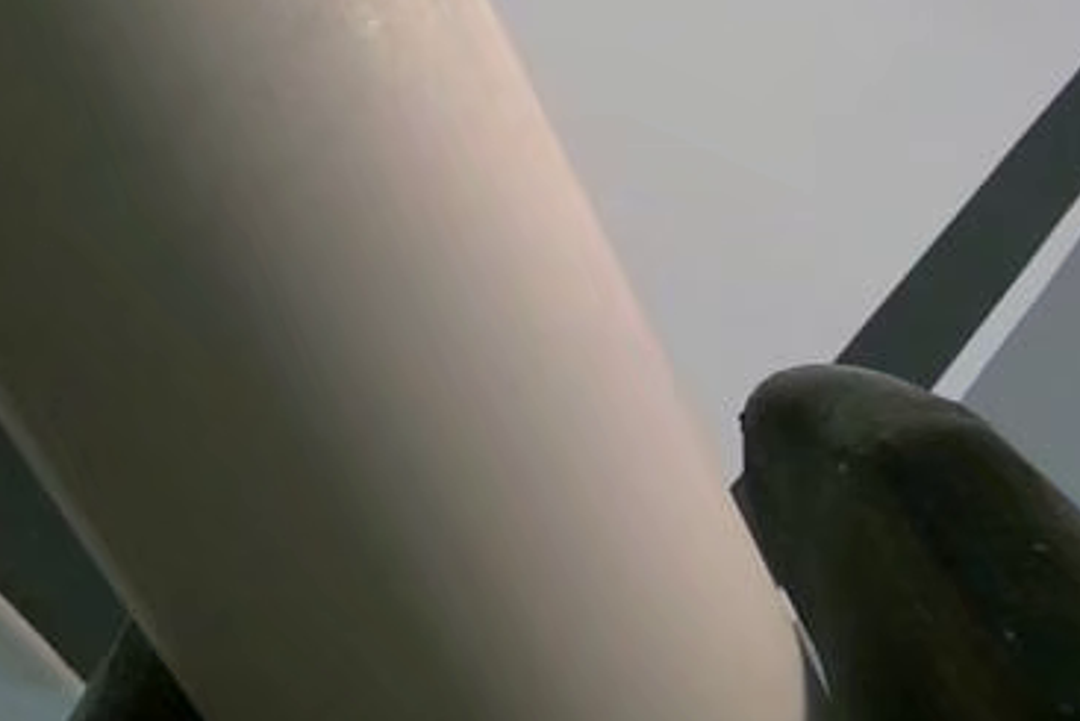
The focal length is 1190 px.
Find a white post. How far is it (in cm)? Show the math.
Pixel: (336, 439)
Endpoints: (36, 461), (546, 124)
Apparent span = √((546 - 36)² + (461 - 124)²) = 611 px
Actual span ≈ 3.1 cm
Depth = focal length · actual span / apparent span = 1190 · 3.1 / 611 = 6.0 cm
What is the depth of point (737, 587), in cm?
6.3
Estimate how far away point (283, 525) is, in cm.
5.7
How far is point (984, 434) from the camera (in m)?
0.073
